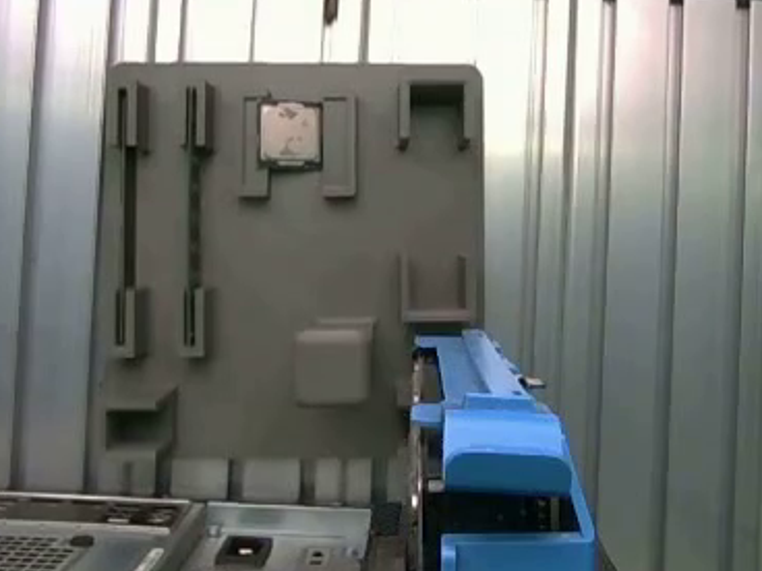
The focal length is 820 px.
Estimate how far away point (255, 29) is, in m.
0.460
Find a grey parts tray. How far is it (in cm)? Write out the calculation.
Pixel: (292, 207)
Edges: (289, 65), (289, 456)
Size in pixels = 456 − 65 = 391 px
True size ≈ 21.4 cm
Depth = focal length × true size ÷ size in pixels = 820 × 21.4 ÷ 391 = 44.9 cm
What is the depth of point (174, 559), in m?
0.374
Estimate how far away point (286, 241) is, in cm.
44.7
